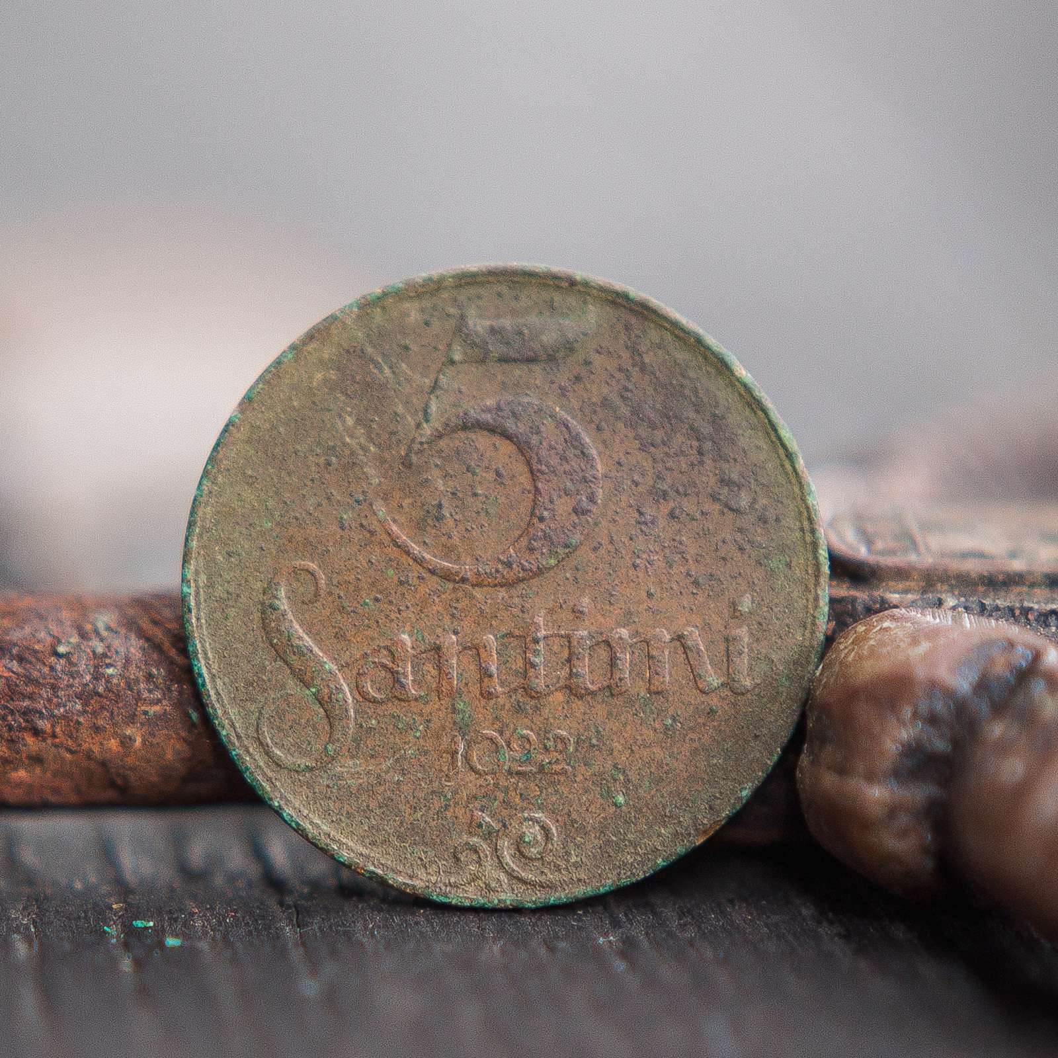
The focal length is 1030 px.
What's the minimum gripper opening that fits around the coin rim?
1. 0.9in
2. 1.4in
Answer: 1. 0.9in
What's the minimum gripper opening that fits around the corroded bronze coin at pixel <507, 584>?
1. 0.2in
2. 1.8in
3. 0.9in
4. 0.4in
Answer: 3. 0.9in
